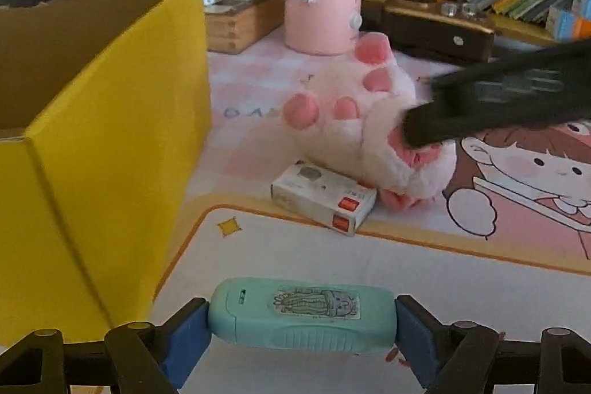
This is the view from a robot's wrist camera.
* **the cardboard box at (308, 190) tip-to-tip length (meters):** 0.055
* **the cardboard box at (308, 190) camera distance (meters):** 0.242
